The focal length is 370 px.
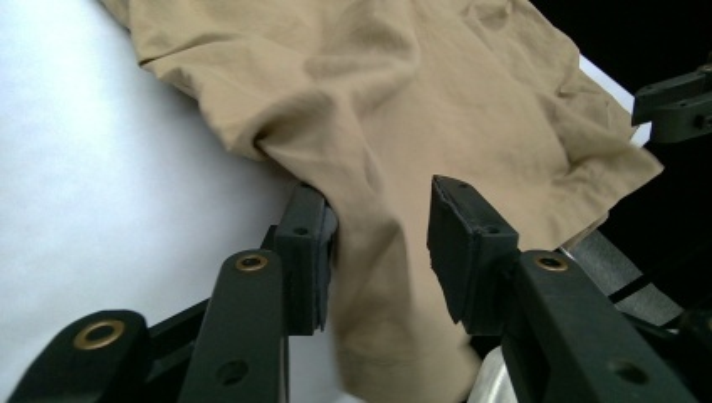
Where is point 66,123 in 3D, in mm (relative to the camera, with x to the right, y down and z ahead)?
(-142, -38, 177)

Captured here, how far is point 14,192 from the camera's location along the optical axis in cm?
15.3

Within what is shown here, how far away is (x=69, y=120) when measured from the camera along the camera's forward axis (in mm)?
179

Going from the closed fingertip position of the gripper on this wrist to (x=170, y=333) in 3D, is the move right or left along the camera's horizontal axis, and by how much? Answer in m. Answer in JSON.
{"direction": "left", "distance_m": 0.044}

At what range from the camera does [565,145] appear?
0.305 metres

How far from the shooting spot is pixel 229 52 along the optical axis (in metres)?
0.181

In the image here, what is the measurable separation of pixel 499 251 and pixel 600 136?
290 millimetres

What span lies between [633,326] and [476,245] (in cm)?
3.0

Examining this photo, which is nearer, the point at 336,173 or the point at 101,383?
the point at 101,383

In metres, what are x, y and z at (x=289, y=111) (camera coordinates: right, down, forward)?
(-0.021, -0.029, 0.118)

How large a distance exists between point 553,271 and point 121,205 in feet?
0.571

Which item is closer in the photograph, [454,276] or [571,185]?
[454,276]

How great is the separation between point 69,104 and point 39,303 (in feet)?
0.337

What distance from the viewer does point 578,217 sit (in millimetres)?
267

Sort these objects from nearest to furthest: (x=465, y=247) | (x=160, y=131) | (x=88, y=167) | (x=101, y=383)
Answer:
(x=101, y=383) → (x=465, y=247) → (x=88, y=167) → (x=160, y=131)

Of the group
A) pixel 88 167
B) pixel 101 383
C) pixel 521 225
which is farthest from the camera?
pixel 521 225

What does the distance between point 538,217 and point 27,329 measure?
281mm

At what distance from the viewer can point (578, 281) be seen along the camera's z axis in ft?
0.220

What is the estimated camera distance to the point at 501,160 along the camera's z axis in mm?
272

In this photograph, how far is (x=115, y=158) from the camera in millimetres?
177

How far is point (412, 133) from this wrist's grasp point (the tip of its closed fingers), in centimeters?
14.5

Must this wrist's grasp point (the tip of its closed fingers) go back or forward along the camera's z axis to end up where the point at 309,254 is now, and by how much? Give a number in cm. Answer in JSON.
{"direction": "back", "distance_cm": 3.5}

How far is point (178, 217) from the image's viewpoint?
6.79 inches

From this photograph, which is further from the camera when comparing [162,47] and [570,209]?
[570,209]

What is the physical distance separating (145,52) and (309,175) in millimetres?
142

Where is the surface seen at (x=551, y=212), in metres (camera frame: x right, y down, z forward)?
(0.143, 0.008, 0.265)

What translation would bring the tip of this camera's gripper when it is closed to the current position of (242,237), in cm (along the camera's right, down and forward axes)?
(-6.5, 1.0, 6.5)
